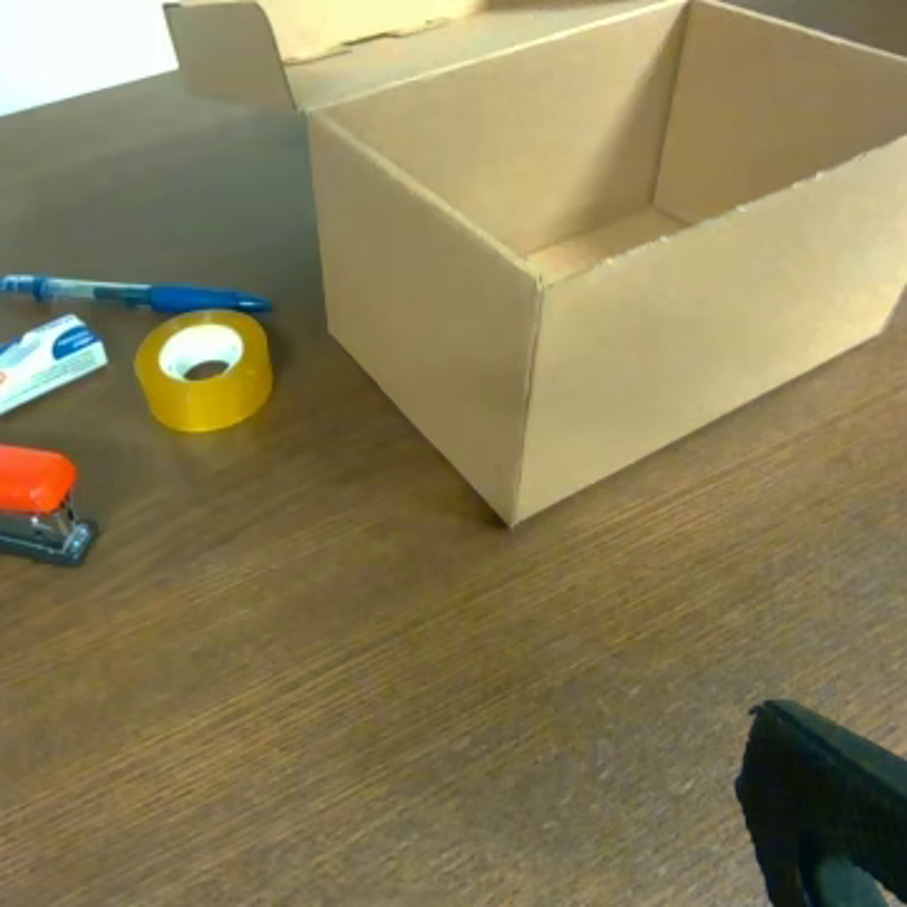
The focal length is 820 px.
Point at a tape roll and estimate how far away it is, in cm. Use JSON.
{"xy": [205, 369], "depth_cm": 33.0}
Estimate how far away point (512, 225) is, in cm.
38.0
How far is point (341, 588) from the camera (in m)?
0.271
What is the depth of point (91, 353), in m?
0.347
